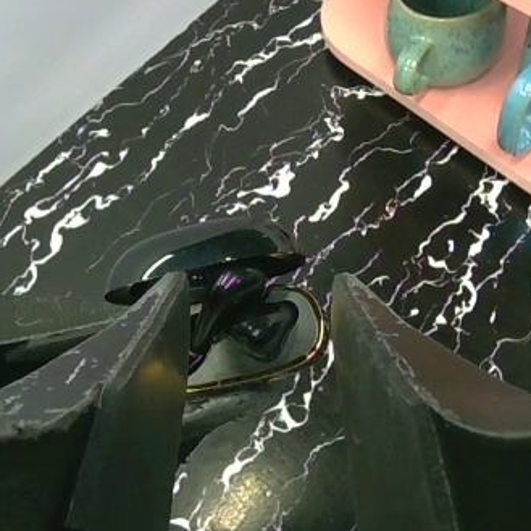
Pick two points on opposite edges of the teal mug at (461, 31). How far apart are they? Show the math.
True size ≈ 9.9 cm
Edge pixels: (388, 26), (504, 35)
Size in pixels = √((504 − 388)² + (35 − 26)²) = 116 px
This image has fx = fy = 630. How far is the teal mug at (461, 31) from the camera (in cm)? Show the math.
Depth = focal length × true size / size in pixels = 630 × 9.9 / 116 = 53.8 cm
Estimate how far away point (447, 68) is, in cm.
54.3
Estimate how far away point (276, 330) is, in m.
0.157
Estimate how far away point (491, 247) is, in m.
0.520
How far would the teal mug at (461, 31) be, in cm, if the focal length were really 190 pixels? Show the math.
Depth = focal length × true size / size in pixels = 190 × 9.9 / 116 = 16.2 cm
